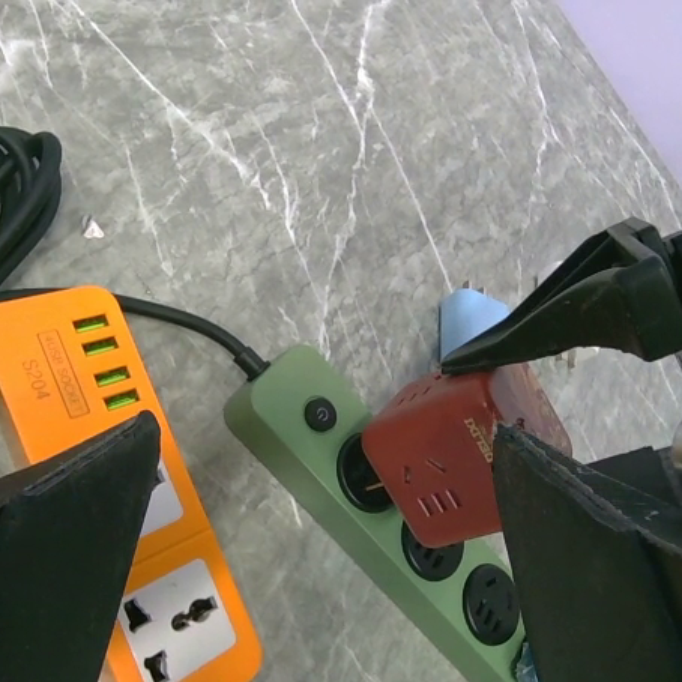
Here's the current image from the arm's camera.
Passing an item from the spot of the orange power strip at (59,353) to the spot of the green power strip at (266,413), which image direction does it move: left or right?
[A] right
[B] left
Answer: A
Swiping on a touchscreen showing this image from the orange power strip at (59,353) straight over to the green power strip at (266,413), would the swipe go left or right?
[A] right
[B] left
Answer: A
